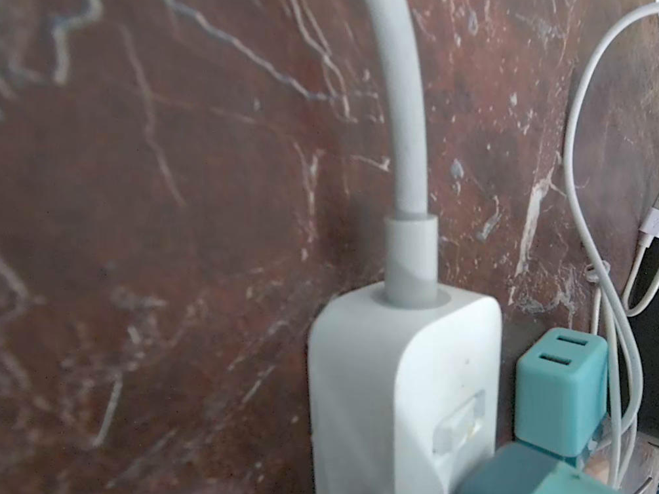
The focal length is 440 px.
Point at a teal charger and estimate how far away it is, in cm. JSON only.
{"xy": [563, 368], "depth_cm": 16.7}
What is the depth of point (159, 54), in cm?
6.4
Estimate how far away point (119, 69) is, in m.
0.060
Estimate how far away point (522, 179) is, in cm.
15.8
